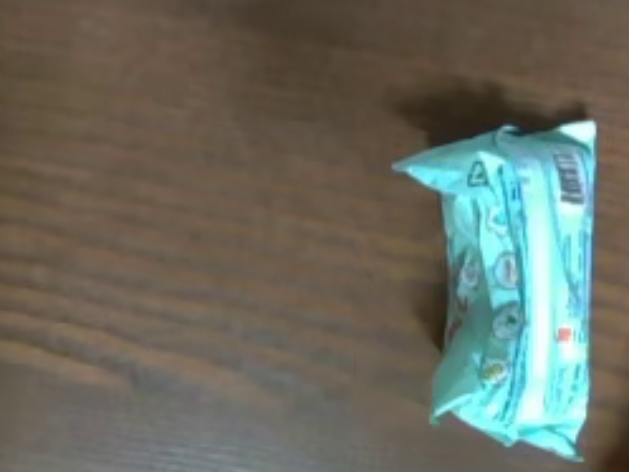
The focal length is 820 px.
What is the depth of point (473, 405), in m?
0.279
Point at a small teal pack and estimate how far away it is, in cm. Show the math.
Pixel: (511, 177)
Edges: (495, 132), (495, 435)
Size in the image = 435 − 132 = 303 px
True size ≈ 10.6 cm
Depth = focal length × true size ÷ size in the image = 820 × 10.6 ÷ 303 = 28.7 cm
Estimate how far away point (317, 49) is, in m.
0.323
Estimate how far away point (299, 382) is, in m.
0.315
